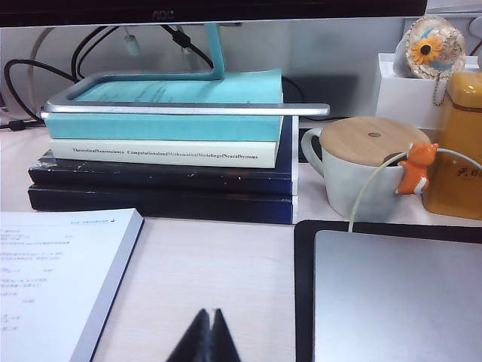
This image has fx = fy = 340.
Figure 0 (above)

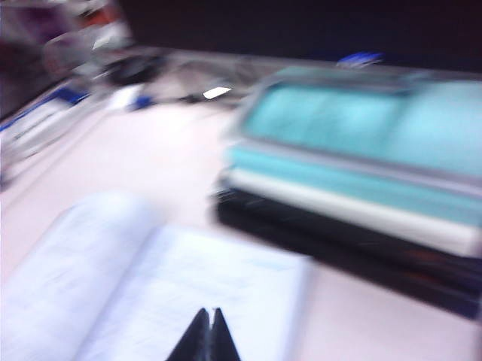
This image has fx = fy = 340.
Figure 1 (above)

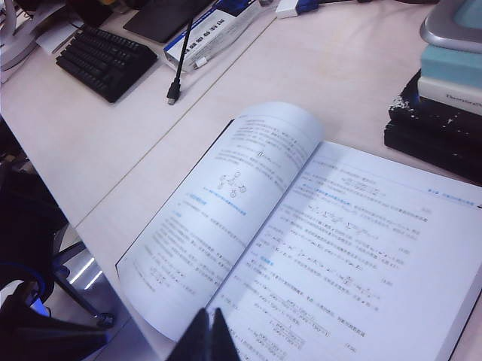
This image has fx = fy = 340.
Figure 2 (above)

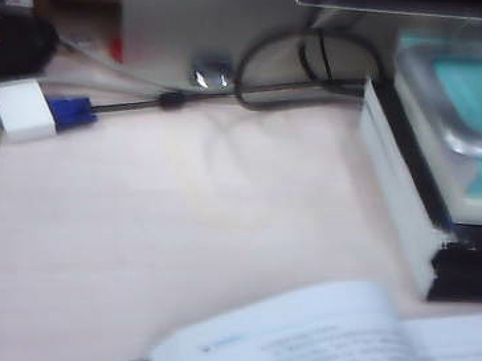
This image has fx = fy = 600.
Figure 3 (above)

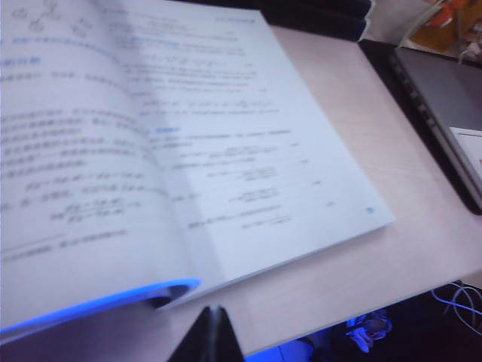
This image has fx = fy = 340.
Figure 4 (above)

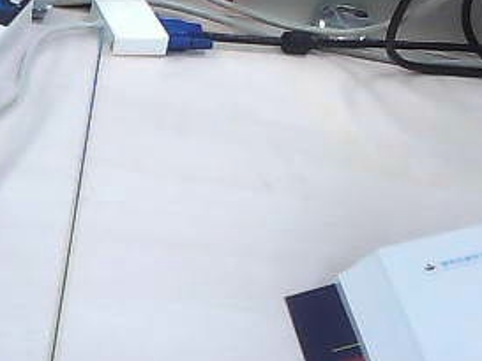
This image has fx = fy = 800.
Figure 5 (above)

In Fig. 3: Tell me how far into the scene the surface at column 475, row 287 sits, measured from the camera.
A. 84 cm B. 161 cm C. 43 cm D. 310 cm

C.

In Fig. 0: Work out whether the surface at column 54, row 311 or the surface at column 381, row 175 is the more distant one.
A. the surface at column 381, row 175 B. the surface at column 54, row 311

A.

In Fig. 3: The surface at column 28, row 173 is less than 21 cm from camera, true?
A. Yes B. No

B.

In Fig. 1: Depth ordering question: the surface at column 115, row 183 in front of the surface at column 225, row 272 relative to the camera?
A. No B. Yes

A.

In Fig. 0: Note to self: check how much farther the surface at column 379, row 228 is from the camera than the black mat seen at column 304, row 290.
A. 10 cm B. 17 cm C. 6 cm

C.

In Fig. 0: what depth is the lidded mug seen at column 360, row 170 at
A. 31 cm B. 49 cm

A.

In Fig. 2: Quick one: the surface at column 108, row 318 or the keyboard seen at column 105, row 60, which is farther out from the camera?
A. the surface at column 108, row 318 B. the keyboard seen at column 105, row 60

A.

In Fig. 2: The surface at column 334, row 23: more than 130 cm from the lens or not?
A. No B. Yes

A.

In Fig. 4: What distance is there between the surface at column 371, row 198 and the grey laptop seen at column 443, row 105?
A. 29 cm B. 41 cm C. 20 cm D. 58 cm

C.

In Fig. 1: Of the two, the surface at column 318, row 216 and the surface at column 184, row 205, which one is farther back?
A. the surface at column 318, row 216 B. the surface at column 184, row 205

B.

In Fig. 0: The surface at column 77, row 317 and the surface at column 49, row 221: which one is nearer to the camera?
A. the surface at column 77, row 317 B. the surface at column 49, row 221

A.

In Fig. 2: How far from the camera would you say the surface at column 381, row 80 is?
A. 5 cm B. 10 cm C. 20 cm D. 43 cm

D.

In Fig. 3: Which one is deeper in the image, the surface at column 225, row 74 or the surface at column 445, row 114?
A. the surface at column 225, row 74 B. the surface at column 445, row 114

A.

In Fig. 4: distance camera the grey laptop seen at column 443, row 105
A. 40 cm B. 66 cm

A.

